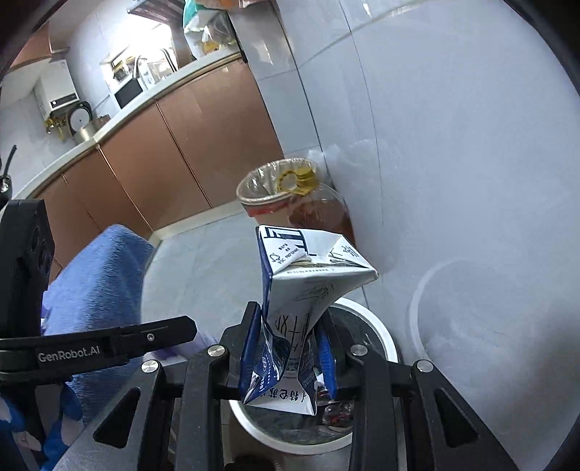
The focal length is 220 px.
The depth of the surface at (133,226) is 1.038 meters.
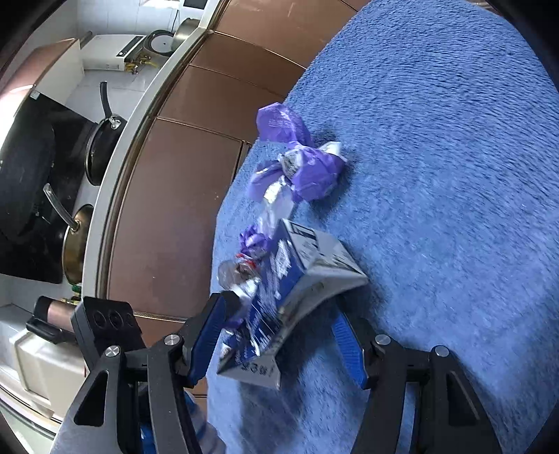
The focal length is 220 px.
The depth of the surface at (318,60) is 0.194 meters.
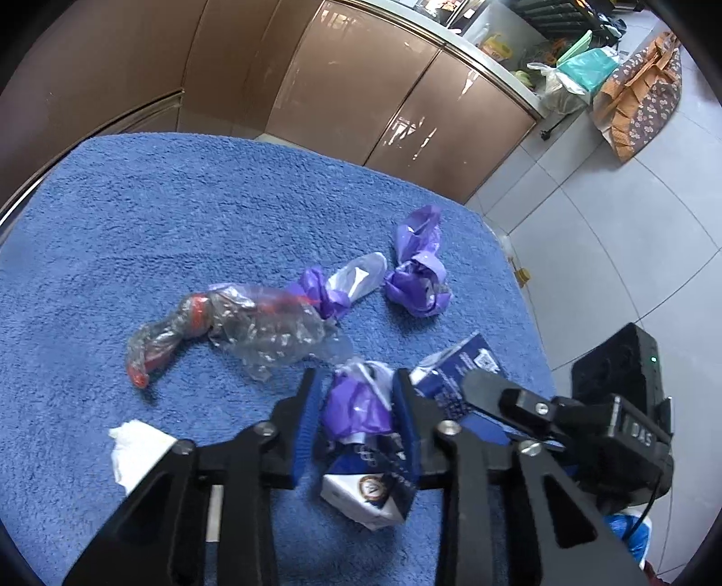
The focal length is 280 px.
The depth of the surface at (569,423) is 0.089 meters.
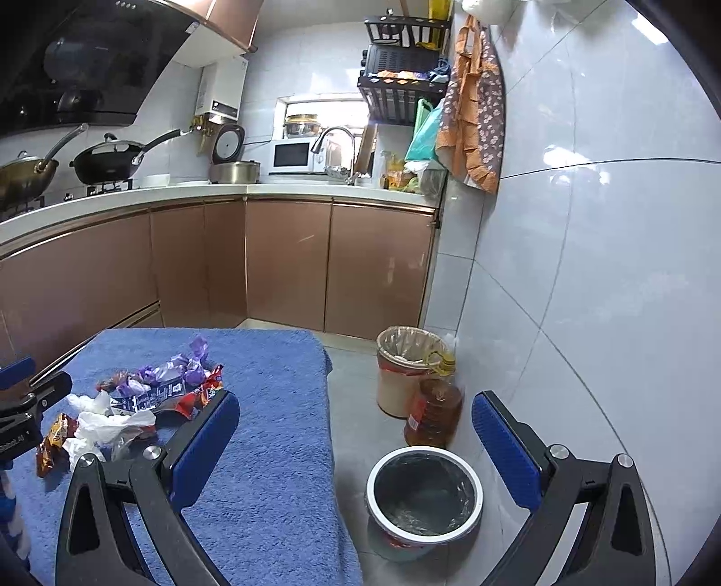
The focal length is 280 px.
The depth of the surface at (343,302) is 1.326 meters.
